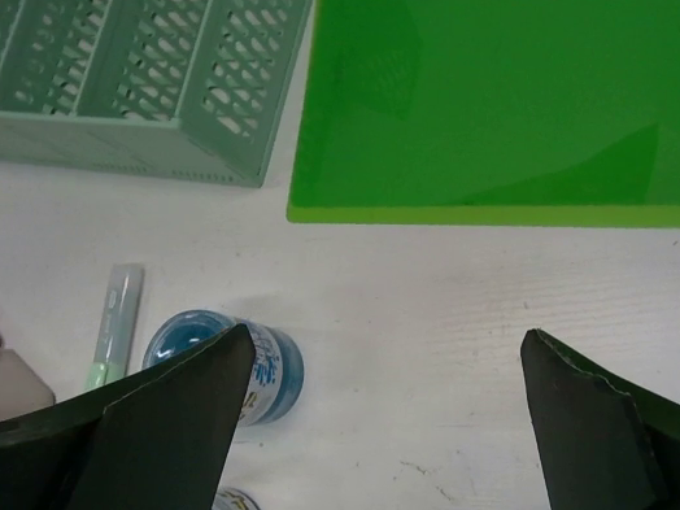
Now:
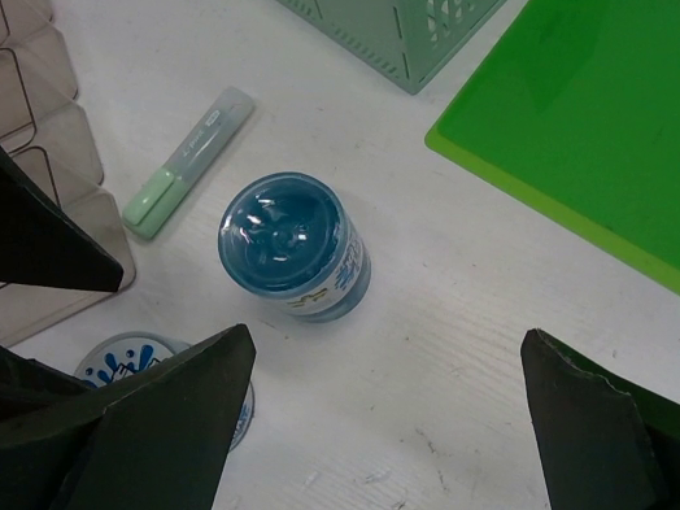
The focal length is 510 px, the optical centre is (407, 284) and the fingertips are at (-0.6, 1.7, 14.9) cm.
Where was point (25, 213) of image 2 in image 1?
out of view
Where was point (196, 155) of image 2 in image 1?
[113, 337]
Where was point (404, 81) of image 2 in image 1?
[244, 182]
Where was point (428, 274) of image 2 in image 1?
[345, 327]
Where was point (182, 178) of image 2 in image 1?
[113, 362]
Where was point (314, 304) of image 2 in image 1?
[254, 409]
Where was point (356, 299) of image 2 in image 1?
[296, 381]
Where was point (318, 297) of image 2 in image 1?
[252, 402]
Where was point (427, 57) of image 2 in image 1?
[251, 152]
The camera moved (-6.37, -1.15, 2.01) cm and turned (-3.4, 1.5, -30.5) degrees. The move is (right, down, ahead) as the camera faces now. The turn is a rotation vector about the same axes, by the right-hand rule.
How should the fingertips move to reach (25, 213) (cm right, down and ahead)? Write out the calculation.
In image 1: out of view, so can't triangulate
Depth: about 20.2 cm
Right of the camera: about -15.4 cm
Down from the camera: about -2.8 cm
Offset = (right, down, depth) - fingertips = (-15.4, -2.8, 20.2) - (-0.6, 1.7, 14.9) = (-14.8, -4.5, 5.3) cm
Would closing now pinch that exact spot? no
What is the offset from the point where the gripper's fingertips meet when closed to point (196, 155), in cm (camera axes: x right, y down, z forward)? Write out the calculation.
In image 1: (113, 337)
Lens distortion: small
Without the rotation = (113, 337) rotated by (3.4, -1.5, 30.5) degrees = (116, 146)
Parallax in x = 116 - 196 = -80 px
Pixels from centre = 116 - 407 = -291 px
Depth = (focal length * move right - pixels from centre * move ahead) / parallax = (510 * (-6.37) - (-291) * 2.01) / (-80) = (-3248.7 - (-584.91)) / (-80) = -2663.79 / (-80) = 33.3 cm
Right of the camera: about -13.9 cm
Down from the camera: about -8.5 cm
Offset = (right, down, depth) - fingertips = (-13.9, -8.5, 33.3) - (-0.6, 1.7, 14.9) = (-13.3, -10.2, 18.4) cm
Would closing now pinch that exact spot? no
